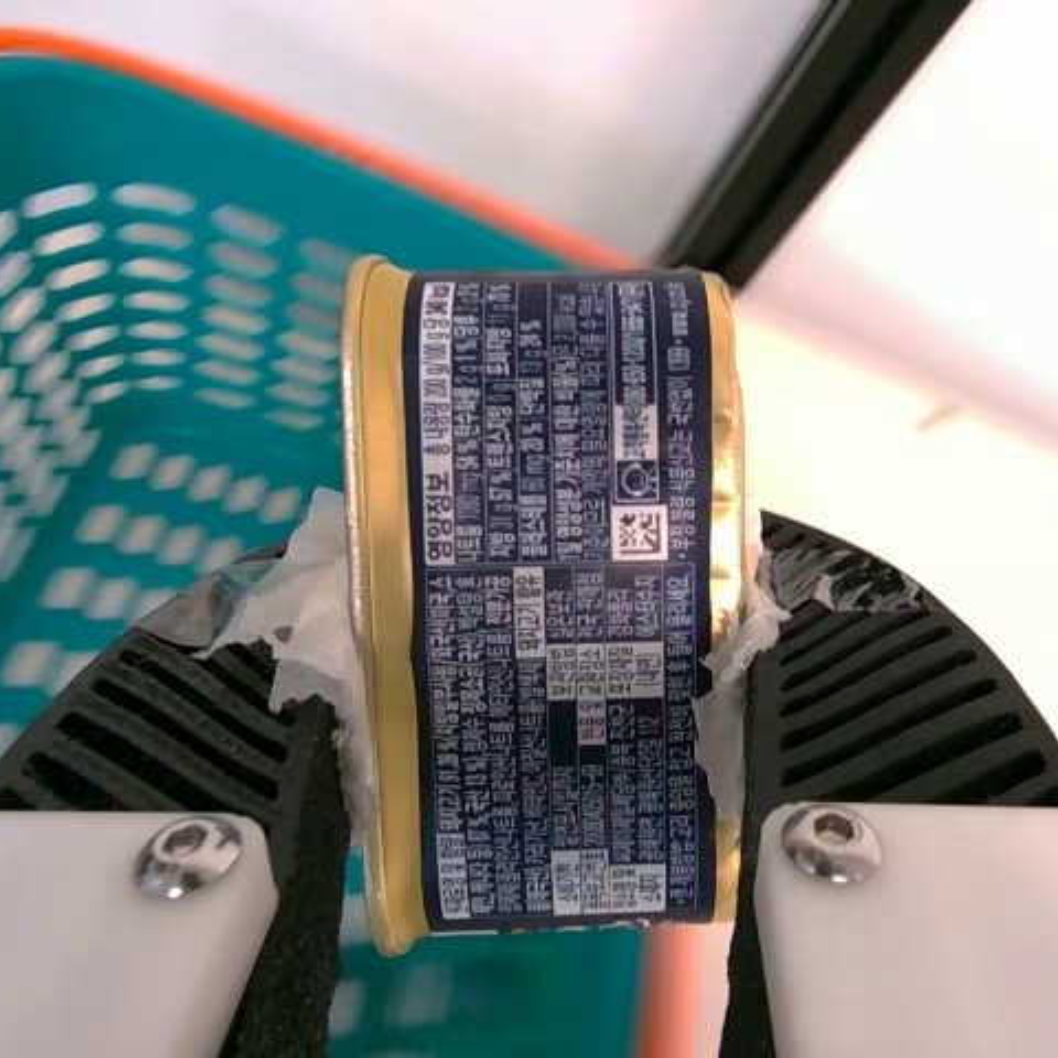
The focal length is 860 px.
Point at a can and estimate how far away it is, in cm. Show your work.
Position in the image: (565, 598)
Edge pixels: (540, 276), (564, 926)
Apparent span = sqrt((564 - 540)^2 + (926 - 276)^2) = 650 px
Real span ≈ 7.9 cm
Distance from the camera = focal length * real span / apparent span = 860 * 7.9 / 650 = 10.5 cm
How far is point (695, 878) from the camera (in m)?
0.10
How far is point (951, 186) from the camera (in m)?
0.44
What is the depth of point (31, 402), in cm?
35.1
